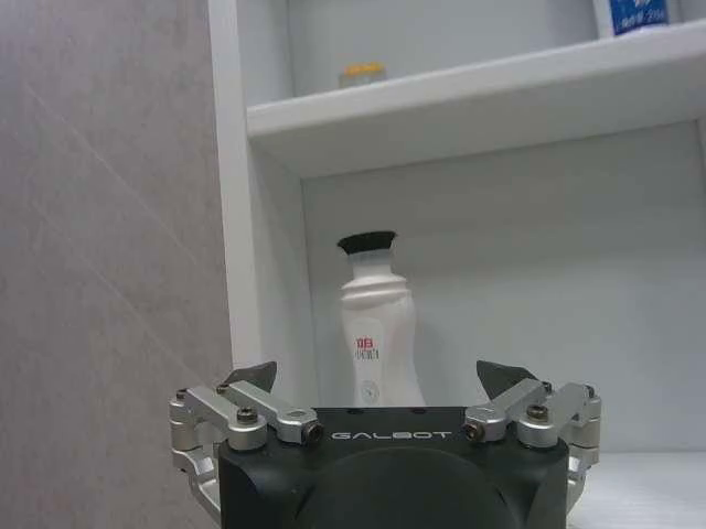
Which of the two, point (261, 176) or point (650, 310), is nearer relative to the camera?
point (261, 176)

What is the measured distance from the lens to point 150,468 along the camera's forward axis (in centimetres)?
34.8

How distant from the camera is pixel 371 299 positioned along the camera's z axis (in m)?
0.23

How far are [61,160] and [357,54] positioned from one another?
0.28 meters

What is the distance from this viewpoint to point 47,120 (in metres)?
0.39

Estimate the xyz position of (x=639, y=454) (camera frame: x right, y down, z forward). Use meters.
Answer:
(0.179, 0.116, 0.271)

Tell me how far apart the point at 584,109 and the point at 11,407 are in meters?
0.50

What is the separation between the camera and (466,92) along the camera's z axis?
0.725ft

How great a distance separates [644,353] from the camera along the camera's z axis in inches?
10.95

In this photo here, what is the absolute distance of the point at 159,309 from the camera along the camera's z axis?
354 millimetres

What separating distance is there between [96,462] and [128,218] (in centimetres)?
20.6

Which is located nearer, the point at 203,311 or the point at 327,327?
the point at 327,327

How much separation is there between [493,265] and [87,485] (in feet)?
1.23

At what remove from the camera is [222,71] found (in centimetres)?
23.7

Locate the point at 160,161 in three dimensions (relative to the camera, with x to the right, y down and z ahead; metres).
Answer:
(-0.163, -0.092, 0.362)

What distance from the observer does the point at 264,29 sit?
10.84 inches

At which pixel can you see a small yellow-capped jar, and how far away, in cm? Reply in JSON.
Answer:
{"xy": [361, 75], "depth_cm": 28.7}

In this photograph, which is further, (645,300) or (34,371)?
(34,371)

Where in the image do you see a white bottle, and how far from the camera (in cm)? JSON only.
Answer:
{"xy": [381, 325], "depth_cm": 23.2}
